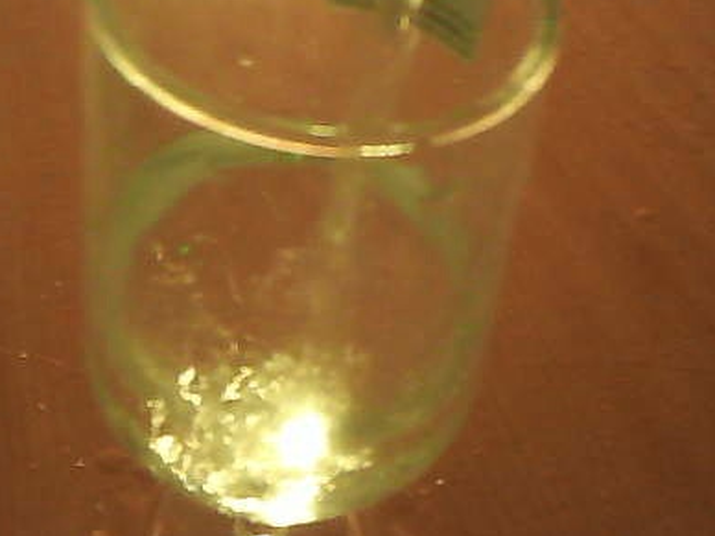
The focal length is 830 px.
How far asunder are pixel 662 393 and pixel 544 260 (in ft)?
0.211

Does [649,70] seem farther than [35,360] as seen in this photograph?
Yes

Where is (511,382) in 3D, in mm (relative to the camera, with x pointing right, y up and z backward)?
(54, -40, -298)

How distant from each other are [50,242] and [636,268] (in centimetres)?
22.5

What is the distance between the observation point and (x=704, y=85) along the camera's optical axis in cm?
39.7

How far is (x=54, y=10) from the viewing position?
1.244 ft

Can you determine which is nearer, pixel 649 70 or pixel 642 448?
pixel 642 448

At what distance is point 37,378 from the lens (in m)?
0.277

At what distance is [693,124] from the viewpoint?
15.02 inches

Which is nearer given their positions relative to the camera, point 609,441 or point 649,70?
point 609,441

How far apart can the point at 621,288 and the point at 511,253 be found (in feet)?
0.142

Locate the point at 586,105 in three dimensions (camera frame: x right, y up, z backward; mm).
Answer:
(103, 73, -381)

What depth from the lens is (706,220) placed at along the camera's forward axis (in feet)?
1.150

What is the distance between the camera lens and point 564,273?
0.327 meters

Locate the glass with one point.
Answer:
(306, 255)

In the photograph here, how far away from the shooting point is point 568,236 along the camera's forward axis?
337mm

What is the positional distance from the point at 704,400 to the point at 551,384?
5.4 centimetres

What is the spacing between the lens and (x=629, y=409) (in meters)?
0.297
